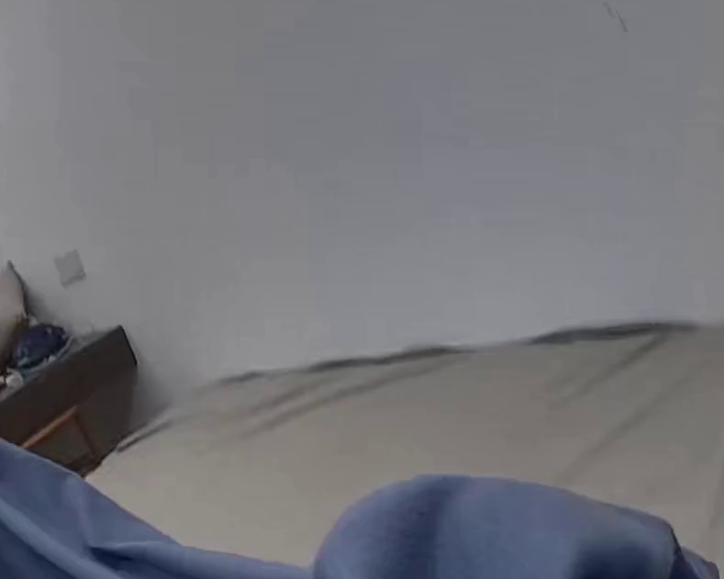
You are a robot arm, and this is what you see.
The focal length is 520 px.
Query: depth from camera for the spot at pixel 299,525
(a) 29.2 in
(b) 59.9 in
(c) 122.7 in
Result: a
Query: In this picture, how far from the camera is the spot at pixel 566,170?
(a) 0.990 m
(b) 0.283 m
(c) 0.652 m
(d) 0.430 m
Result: a
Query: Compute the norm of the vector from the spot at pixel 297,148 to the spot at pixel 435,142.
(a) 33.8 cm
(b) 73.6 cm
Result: a
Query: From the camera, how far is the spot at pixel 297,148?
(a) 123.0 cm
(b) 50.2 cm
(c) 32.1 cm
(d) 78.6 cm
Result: a
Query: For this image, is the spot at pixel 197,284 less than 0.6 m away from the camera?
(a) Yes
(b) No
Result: b
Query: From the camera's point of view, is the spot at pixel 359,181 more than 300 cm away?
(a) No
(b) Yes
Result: a
